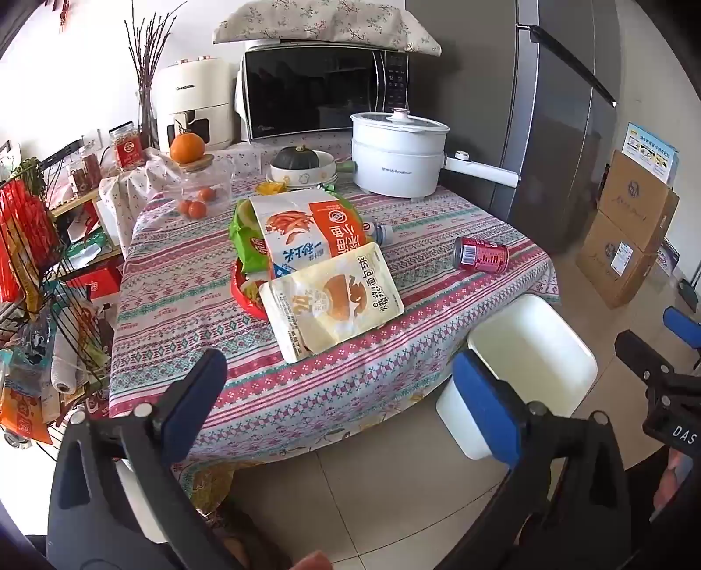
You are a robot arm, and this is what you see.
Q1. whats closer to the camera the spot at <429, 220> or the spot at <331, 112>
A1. The spot at <429, 220>.

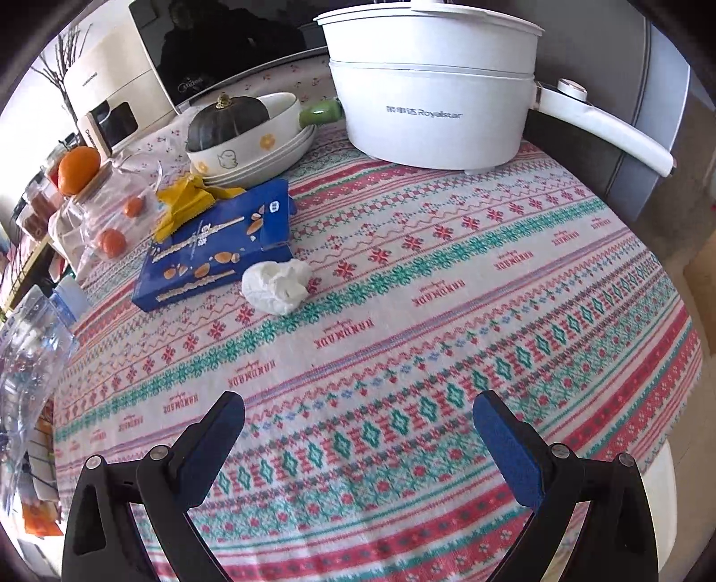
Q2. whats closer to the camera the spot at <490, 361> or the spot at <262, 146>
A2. The spot at <490, 361>.

